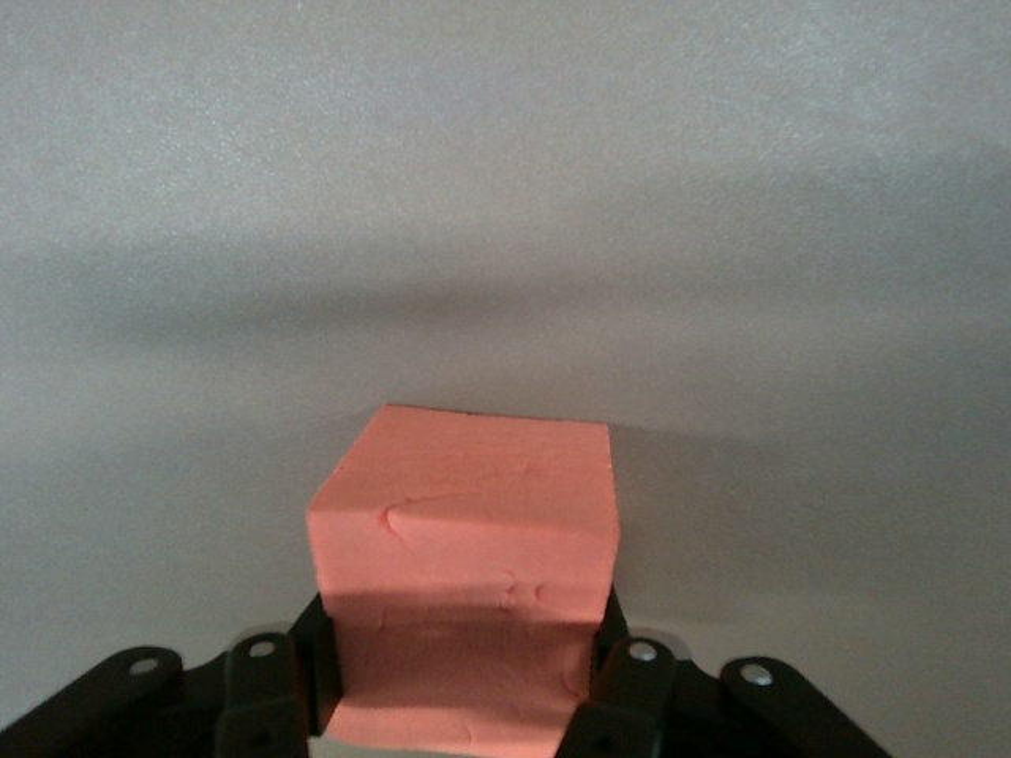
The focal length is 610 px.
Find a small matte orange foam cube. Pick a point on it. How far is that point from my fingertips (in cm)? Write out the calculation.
Where the fingertips would meet: at (472, 617), depth ≈ 16.4 cm
Small matte orange foam cube: at (465, 528), depth ≈ 11.9 cm
Ahead = object depth − fingertip depth = 11.9 − 16.4 = -4.5 cm
Right of the fingertips ≈ 0.2 cm
Down from the fingertips ≈ -3.4 cm
Total distance = √(ahead² + right² + down²) = √((-4.5)² + 0.2² + (-3.4)²) = 5.6 cm
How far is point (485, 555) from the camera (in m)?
0.121
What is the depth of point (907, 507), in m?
0.165
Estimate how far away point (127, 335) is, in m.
0.169
